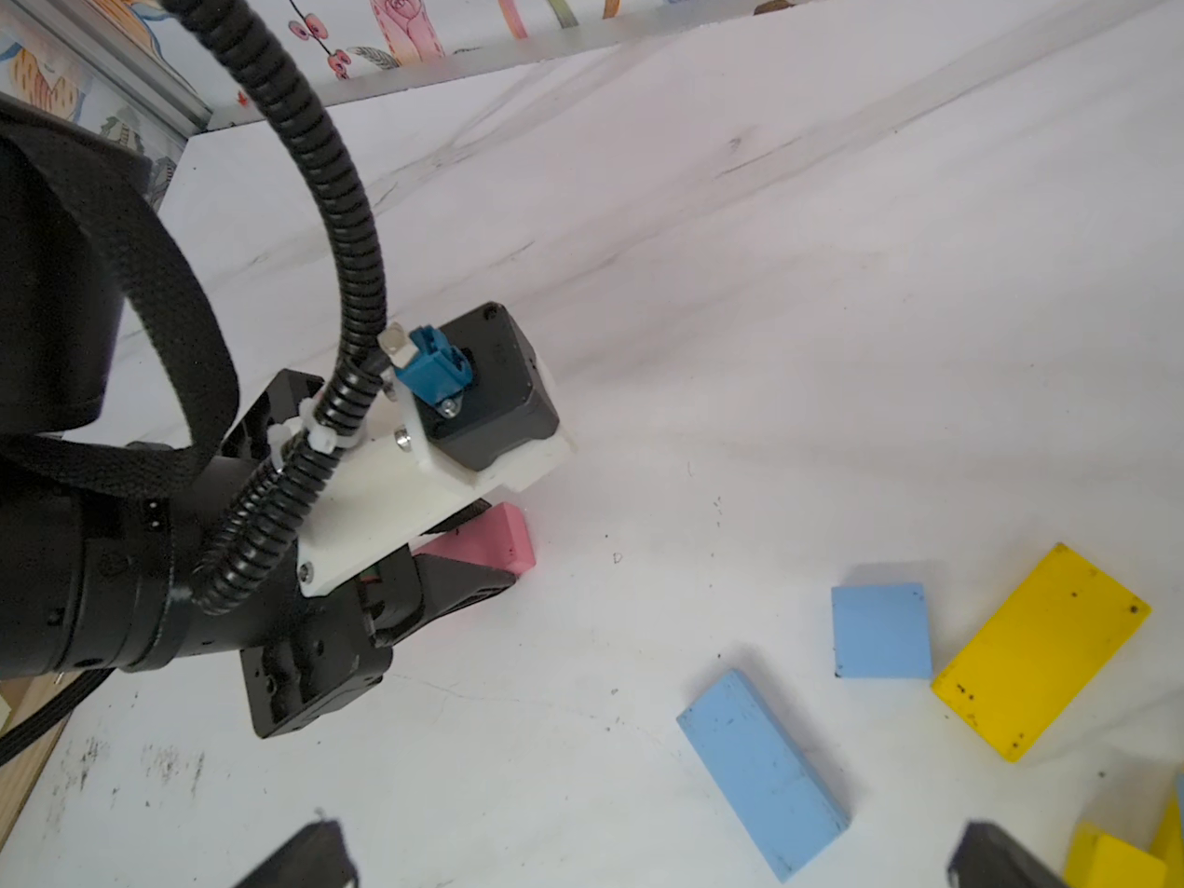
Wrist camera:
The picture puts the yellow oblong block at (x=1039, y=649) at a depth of 8 inches.
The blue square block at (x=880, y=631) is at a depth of 8 inches.
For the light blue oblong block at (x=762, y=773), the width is 1 inch.
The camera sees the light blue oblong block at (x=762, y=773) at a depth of 8 inches.
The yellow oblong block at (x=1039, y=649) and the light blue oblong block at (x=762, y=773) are 4 inches apart.
